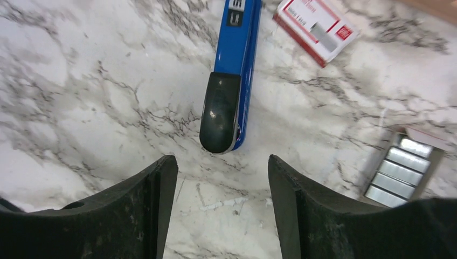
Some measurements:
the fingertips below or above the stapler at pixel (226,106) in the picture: below
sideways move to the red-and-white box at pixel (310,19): right: 3.0 in
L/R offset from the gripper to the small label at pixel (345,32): right: 4.1 in
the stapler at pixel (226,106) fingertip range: 1.9 in
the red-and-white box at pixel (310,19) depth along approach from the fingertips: 4.9 in
